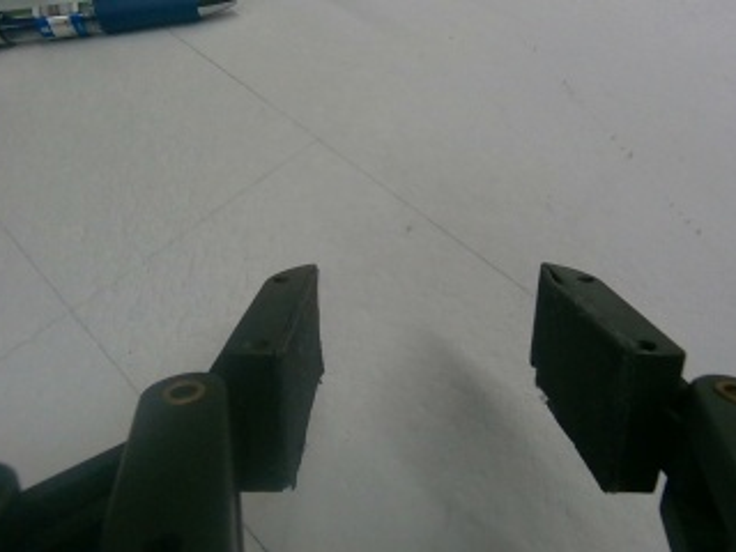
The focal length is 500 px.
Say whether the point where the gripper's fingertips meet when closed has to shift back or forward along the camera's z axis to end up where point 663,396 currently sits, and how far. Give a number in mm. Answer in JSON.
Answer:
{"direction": "back", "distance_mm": 44}

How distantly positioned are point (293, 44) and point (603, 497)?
0.188 meters

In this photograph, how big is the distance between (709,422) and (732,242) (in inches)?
4.67

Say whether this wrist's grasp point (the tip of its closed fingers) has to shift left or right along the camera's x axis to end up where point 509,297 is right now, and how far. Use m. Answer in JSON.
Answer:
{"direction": "right", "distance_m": 0.028}

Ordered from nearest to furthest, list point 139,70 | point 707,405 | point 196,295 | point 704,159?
point 707,405 < point 196,295 < point 704,159 < point 139,70

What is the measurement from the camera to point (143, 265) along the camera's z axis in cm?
14.6

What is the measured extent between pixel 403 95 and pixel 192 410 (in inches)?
5.95

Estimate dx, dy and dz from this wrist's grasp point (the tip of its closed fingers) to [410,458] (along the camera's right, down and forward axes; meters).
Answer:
(-0.002, 0.037, 0.006)

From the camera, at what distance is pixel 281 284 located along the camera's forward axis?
94 millimetres

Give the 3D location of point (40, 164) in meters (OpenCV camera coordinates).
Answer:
(-0.108, -0.037, 0.167)

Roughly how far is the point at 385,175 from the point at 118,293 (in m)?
0.087

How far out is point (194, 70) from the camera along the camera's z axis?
192mm

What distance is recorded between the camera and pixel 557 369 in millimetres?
88

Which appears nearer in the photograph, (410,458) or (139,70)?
(410,458)

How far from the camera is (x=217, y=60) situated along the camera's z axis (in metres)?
0.195

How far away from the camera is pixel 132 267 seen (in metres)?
0.146

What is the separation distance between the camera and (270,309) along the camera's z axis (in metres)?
0.084

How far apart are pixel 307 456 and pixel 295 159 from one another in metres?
0.096

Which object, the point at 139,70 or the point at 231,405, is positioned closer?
the point at 231,405

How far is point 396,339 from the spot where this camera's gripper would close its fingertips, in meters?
0.025

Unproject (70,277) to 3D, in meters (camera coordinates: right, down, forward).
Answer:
(-0.085, 0.000, 0.144)

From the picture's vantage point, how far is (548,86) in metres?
0.188

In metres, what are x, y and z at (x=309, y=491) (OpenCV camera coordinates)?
(-0.013, 0.049, 0.115)

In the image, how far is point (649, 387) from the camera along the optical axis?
6.8cm

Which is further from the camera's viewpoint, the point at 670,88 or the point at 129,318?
the point at 670,88

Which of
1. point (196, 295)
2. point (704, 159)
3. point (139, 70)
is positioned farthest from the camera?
point (139, 70)

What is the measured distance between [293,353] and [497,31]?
7.24 inches
